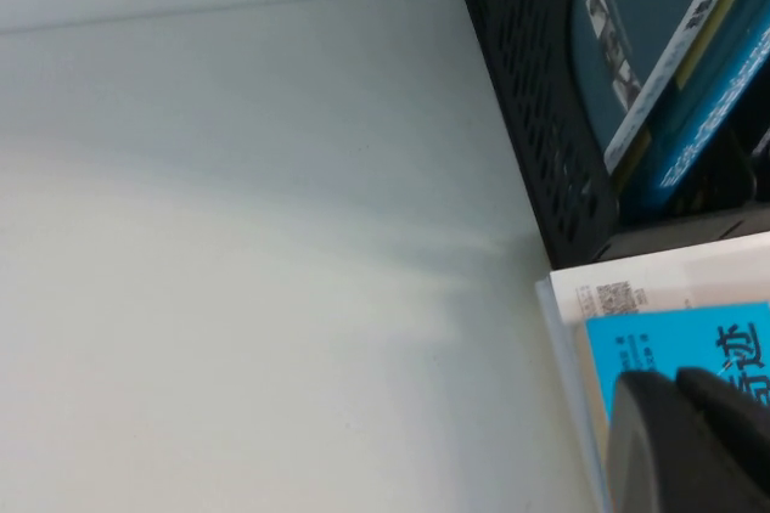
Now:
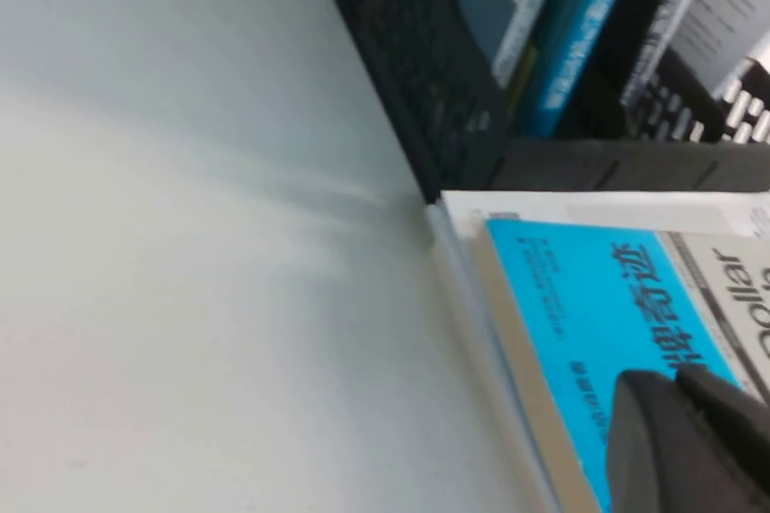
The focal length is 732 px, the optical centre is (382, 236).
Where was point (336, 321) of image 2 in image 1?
[450, 387]
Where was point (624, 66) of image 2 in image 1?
[758, 124]
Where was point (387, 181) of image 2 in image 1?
[507, 222]
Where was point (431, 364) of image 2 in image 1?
[537, 426]
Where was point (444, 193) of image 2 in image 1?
[552, 274]
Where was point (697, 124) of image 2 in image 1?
out of view
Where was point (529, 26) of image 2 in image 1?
[640, 124]
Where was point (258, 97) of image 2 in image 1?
[384, 138]
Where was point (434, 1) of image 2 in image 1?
[552, 56]
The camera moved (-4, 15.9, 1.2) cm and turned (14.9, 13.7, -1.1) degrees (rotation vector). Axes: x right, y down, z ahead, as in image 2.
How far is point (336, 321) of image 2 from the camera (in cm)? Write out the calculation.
In image 1: (450, 387)
Lens distortion: small
Without the rotation = (450, 387) rotated by (-14.9, -13.7, 1.1) degrees = (266, 604)
Parallax in y = 604 - 321 = 283 px
Pixels from centre = 604 - 236 = 368 px
Depth = (focal length · move down - pixels from centre · move ahead) / parallax = (732 · 15.9 - 368 · 1.2) / 283 = (11638.8 - 441.6) / 283 = 11197.2 / 283 = 39.6 cm
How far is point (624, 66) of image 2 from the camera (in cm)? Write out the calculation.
In image 1: (758, 124)
Lens distortion: small
Without the rotation = (758, 124) rotated by (-14.9, -13.7, 1.1) degrees = (556, 323)
Parallax in y = 323 - 66 = 257 px
Pixels from centre = 323 - 236 = 87 px
Depth = (focal length · move down - pixels from centre · move ahead) / parallax = (732 · 15.9 - 87 · 1.2) / 257 = (11638.8 - 104.4) / 257 = 11534.4 / 257 = 44.9 cm
